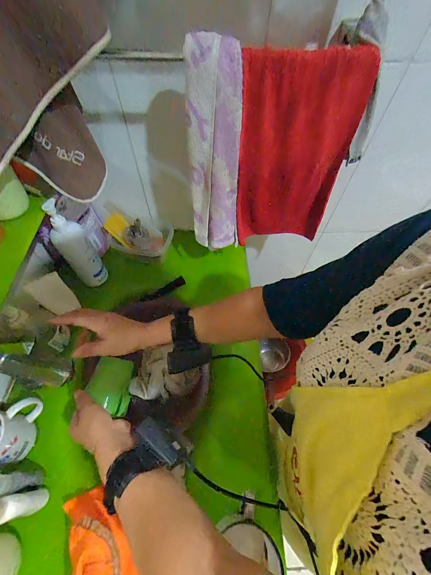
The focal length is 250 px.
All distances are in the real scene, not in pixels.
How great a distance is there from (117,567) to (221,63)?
662mm

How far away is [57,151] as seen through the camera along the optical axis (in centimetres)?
37.1

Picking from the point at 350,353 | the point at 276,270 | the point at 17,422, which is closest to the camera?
the point at 350,353

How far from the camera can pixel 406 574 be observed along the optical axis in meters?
0.13

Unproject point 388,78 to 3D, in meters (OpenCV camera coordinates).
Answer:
(0.306, -0.370, 0.447)

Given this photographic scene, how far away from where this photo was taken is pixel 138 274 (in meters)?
0.62

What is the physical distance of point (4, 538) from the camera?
381 mm

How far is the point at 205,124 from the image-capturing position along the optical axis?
38.4 centimetres

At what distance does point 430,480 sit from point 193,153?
46.8 cm

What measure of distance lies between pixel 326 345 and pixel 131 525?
10.99 inches

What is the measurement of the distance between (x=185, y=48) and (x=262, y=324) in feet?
1.27

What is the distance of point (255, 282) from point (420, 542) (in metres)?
0.92

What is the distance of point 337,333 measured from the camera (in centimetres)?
24.7

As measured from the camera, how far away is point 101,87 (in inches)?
17.31

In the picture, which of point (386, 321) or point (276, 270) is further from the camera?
point (276, 270)

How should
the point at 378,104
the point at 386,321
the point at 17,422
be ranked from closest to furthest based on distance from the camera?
1. the point at 386,321
2. the point at 17,422
3. the point at 378,104

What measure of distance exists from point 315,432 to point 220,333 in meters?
0.19

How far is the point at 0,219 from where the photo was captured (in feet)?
1.37

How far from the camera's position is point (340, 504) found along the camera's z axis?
0.20m

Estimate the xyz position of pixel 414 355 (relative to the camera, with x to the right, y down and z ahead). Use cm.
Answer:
(14.1, 4.8, 17.9)

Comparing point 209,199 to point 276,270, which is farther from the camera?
point 276,270

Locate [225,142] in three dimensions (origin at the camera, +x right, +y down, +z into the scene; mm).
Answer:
(16, -232, 404)

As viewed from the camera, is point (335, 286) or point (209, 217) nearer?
point (335, 286)
